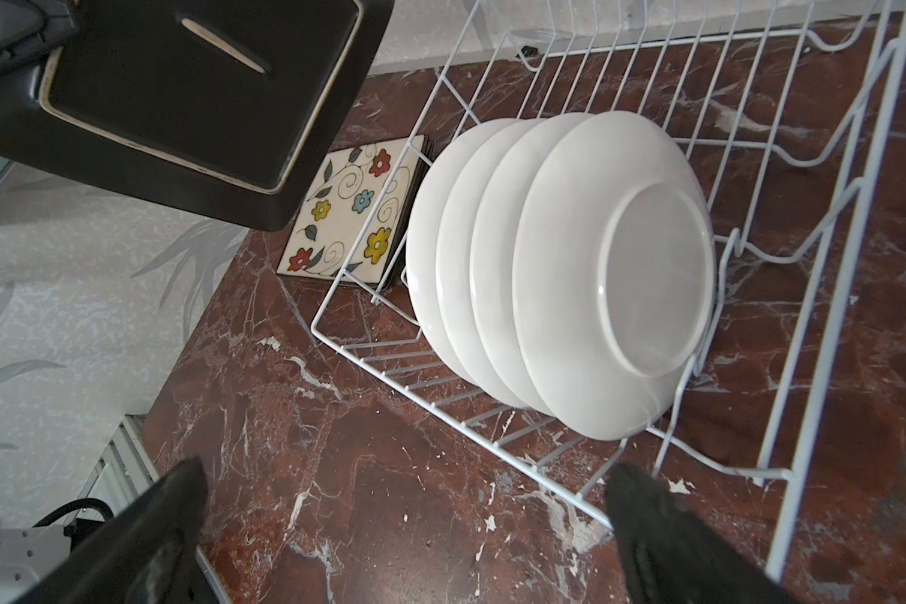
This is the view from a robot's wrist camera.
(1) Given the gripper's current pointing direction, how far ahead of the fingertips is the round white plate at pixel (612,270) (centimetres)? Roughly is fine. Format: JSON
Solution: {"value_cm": 13}
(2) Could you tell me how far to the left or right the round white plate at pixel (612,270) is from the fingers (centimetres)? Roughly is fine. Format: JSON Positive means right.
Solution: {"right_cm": 12}
